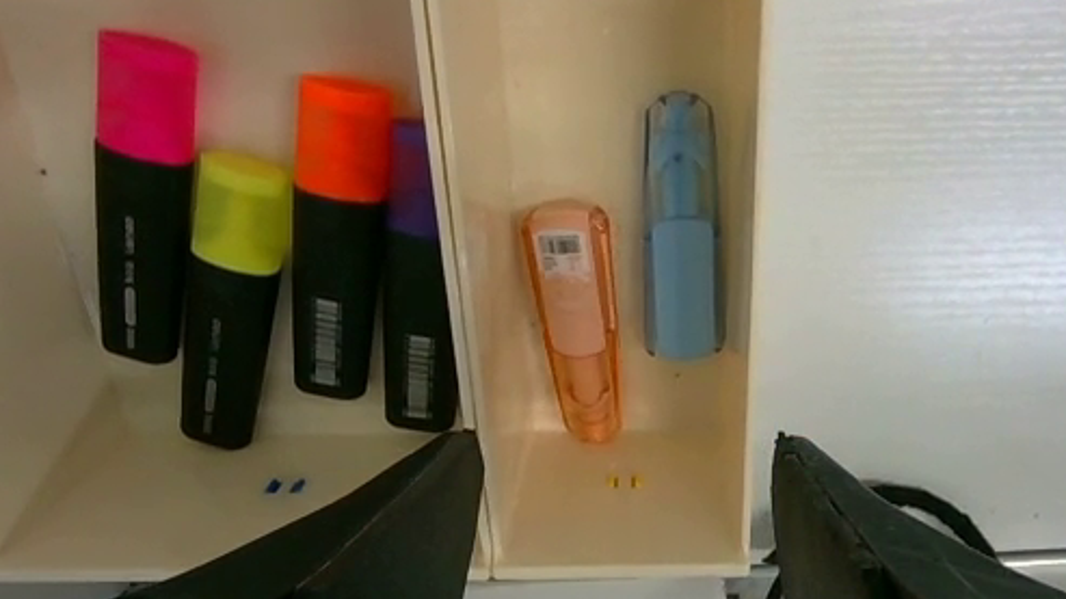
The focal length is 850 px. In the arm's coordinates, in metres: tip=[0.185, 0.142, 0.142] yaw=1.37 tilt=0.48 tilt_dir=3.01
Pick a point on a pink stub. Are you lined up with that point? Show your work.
Pink stub: pixel (145, 76)
Spot straight below the gripper: (647, 259)
Error right in the image ≈ -0.139 m
Error up in the image ≈ 0.057 m
Image right, in the arm's axes = (cos(yaw), sin(yaw)) = (cos(1.37), sin(1.37)) = (0.199, 0.980)
Image up, in the arm's axes = (-sin(yaw), cos(yaw)) = (-0.980, 0.199)
Move = error right · image right + error up · image up = -0.139 · (0.199, 0.980) + 0.057 · (-0.980, 0.199) = (-0.084, -0.125) m
Goal = tip + move = (0.185, 0.142) + (-0.084, -0.125) = (0.101, 0.017) m
Distance to move = √((-0.084)² + (-0.125)²) = 0.151 m
Lined up (within 0.02 m)? 0.151 ≥ 0.02, so no
